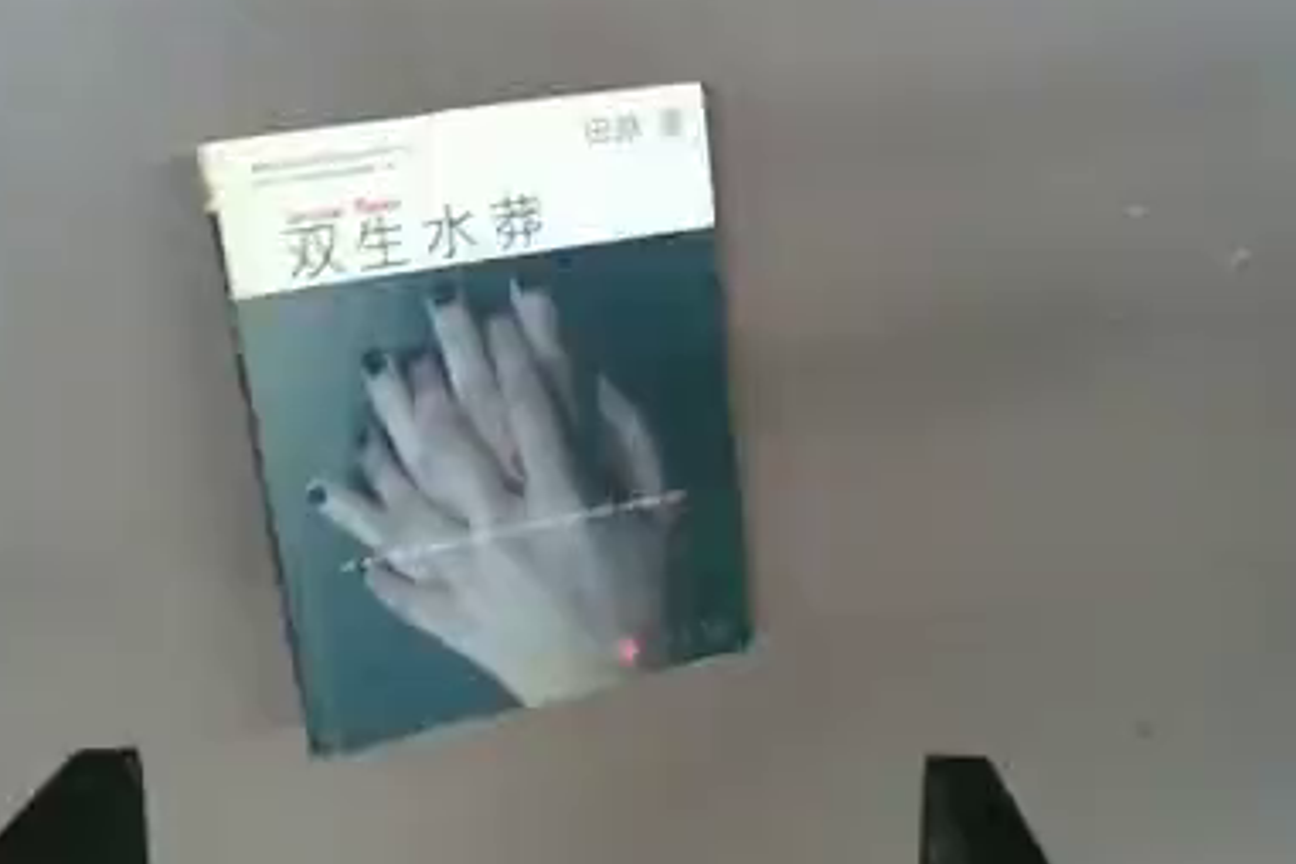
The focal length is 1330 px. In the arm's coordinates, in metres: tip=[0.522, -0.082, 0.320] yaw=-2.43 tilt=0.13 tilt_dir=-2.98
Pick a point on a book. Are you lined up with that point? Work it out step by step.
Book: at (488, 409)
Going straight down, the gripper lands at: (504, 326)
Error right in the image ≈ -0.006 m
Error up in the image ≈ -0.028 m
Image right, in the arm's axes = (cos(yaw), sin(yaw)) = (cos(-2.43), sin(-2.43)) = (-0.757, -0.653)
Image up, in the arm's axes = (-sin(yaw), cos(yaw)) = (0.653, -0.757)
Move = error right × image right + error up × image up = -0.006 × (-0.757, -0.653) + (-0.028) × (0.653, -0.757) = (-0.014, 0.025) m
Target = tip + move = (0.522, -0.082) + (-0.014, 0.025) = (0.508, -0.057) m
Distance to move = √((-0.014)² + 0.025²) = 0.029 m
Lined up (within 0.02 m)? 0.029 ≥ 0.02, so no
